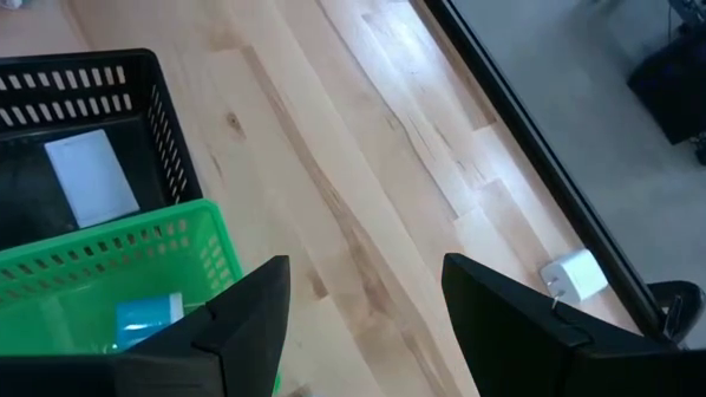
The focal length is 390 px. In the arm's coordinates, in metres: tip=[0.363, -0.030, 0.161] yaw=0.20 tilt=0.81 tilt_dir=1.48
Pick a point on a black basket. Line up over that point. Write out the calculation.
Black basket: pixel (34, 88)
Going straight down, the gripper lands at: (281, 334)
Gap right in the image ≈ -0.164 m
Gap up in the image ≈ 0.132 m
Image right, in the arm's axes = (cos(yaw), sin(yaw)) = (cos(0.20), sin(0.20)) = (0.980, 0.199)
Image up, in the arm's axes = (-sin(yaw), cos(yaw)) = (-0.199, 0.980)
Move = gap right * image right + gap up * image up = -0.164 * (0.980, 0.199) + 0.132 * (-0.199, 0.980) = (-0.187, 0.097) m
Goal = tip + move = (0.363, -0.030) + (-0.187, 0.097) = (0.176, 0.067) m
Length of the move = sqrt((-0.187)^2 + 0.097^2) = 0.211 m
Lined up already (within 0.02 m)? 0.211 >= 0.02, so no
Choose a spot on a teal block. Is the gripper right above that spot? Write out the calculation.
Teal block: pixel (146, 318)
Going straight down, the gripper lands at: (281, 334)
Gap right in the image ≈ -0.080 m
Gap up in the image ≈ 0.002 m
Image right, in the arm's axes = (cos(yaw), sin(yaw)) = (cos(0.20), sin(0.20)) = (0.980, 0.199)
Image up, in the arm's axes = (-sin(yaw), cos(yaw)) = (-0.199, 0.980)
Move = gap right * image right + gap up * image up = -0.080 * (0.980, 0.199) + 0.002 * (-0.199, 0.980) = (-0.079, -0.014) m
Goal = tip + move = (0.363, -0.030) + (-0.079, -0.014) = (0.284, -0.044) m
Length of the move = sqrt((-0.079)^2 + (-0.014)^2) = 0.080 m
Lined up (within 0.02 m)? 0.080 >= 0.02, so no
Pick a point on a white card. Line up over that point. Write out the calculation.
White card: pixel (91, 177)
Going straight down, the gripper lands at: (281, 334)
Gap right in the image ≈ -0.129 m
Gap up in the image ≈ 0.087 m
Image right, in the arm's axes = (cos(yaw), sin(yaw)) = (cos(0.20), sin(0.20)) = (0.980, 0.199)
Image up, in the arm's axes = (-sin(yaw), cos(yaw)) = (-0.199, 0.980)
Move = gap right * image right + gap up * image up = -0.129 * (0.980, 0.199) + 0.087 * (-0.199, 0.980) = (-0.144, 0.060) m
Goal = tip + move = (0.363, -0.030) + (-0.144, 0.060) = (0.219, 0.030) m
Length of the move = sqrt((-0.144)^2 + 0.060^2) = 0.156 m
Lined up already (within 0.02 m)? 0.156 >= 0.02, so no
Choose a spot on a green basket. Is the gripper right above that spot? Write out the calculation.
Green basket: pixel (104, 255)
Going straight down, the gripper lands at: (281, 334)
Gap right in the image ≈ -0.108 m
Gap up in the image ≈ 0.035 m
Image right, in the arm's axes = (cos(yaw), sin(yaw)) = (cos(0.20), sin(0.20)) = (0.980, 0.199)
Image up, in the arm's axes = (-sin(yaw), cos(yaw)) = (-0.199, 0.980)
Move = gap right * image right + gap up * image up = -0.108 * (0.980, 0.199) + 0.035 * (-0.199, 0.980) = (-0.113, 0.013) m
Goal = tip + move = (0.363, -0.030) + (-0.113, 0.013) = (0.250, -0.017) m
Length of the move = sqrt((-0.113)^2 + 0.013^2) = 0.114 m
Lined up (within 0.02 m)? 0.114 >= 0.02, so no
